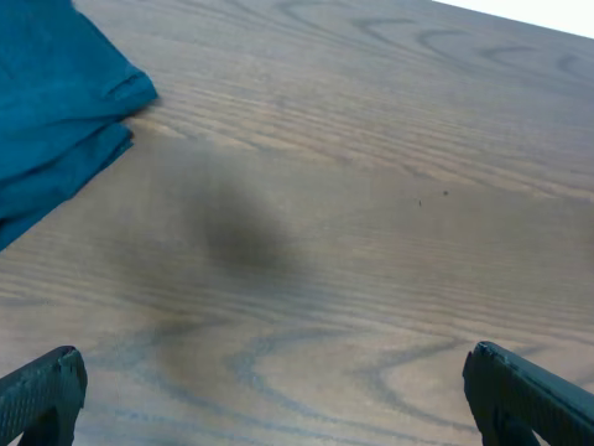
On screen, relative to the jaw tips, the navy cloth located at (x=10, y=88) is higher.
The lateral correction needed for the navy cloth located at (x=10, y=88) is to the left.
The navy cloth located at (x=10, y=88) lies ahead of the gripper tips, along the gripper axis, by 30.8 centimeters.
